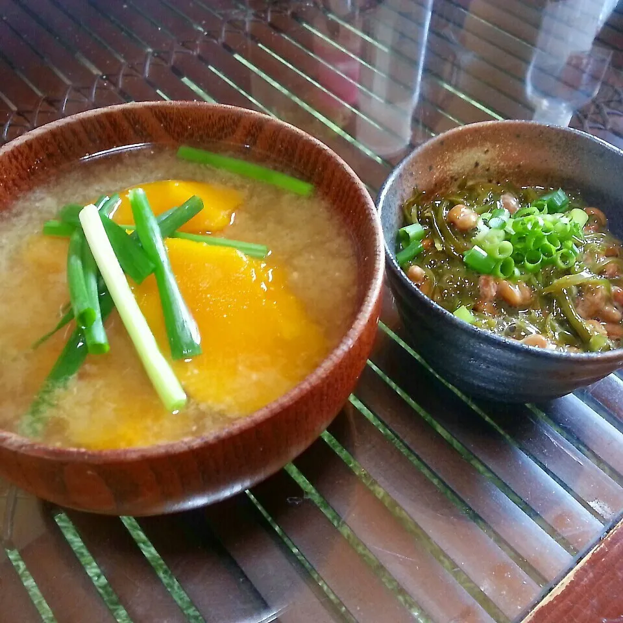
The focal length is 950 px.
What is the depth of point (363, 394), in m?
0.257
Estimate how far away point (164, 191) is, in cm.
25.3
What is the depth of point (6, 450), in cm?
18.6
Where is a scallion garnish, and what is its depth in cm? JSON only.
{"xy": [130, 312], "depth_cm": 21.6}
